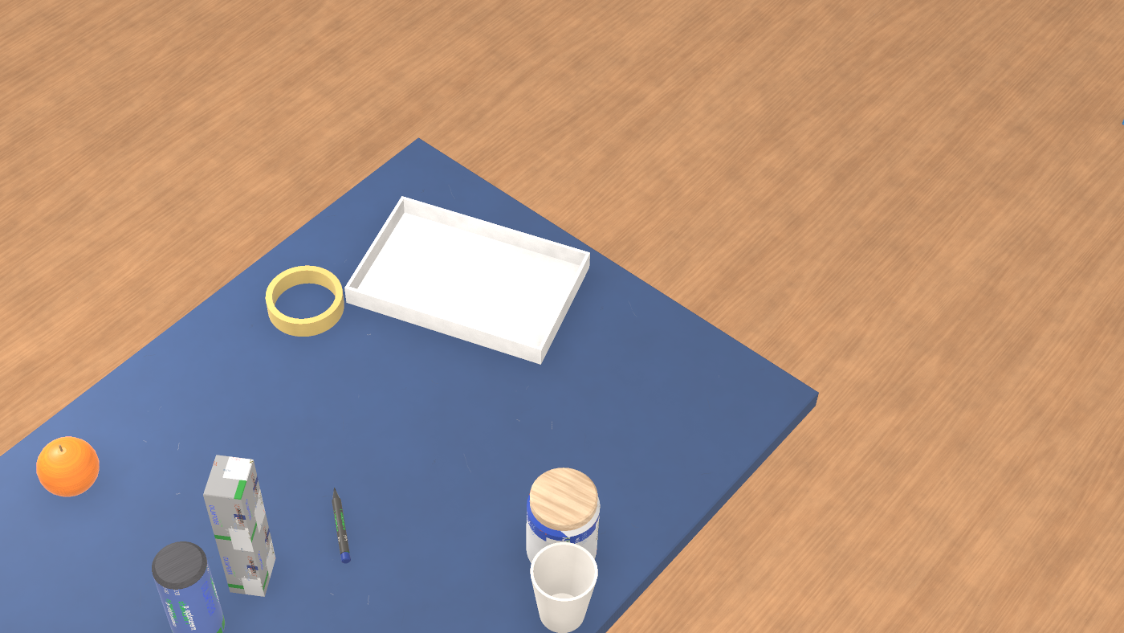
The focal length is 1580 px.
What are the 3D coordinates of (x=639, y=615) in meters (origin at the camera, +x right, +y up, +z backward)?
(0.122, -0.470, -2.483)

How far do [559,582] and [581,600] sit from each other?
0.251 feet

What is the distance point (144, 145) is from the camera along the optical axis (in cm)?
311.8

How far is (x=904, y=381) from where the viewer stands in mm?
2789

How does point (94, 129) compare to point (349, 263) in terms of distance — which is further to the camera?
point (94, 129)

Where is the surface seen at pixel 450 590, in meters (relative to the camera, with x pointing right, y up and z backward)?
(-0.118, -0.289, -1.669)

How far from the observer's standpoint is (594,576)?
158.6 centimetres

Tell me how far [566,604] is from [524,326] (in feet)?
1.39

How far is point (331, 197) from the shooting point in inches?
119.73

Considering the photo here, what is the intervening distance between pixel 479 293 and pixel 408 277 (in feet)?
0.30

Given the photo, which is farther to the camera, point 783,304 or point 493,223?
point 783,304

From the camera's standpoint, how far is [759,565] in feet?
8.35

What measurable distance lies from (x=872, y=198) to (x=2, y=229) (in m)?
1.66

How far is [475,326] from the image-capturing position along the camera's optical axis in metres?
1.89

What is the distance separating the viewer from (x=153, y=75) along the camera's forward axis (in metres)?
3.25

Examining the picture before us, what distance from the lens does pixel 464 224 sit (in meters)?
1.98
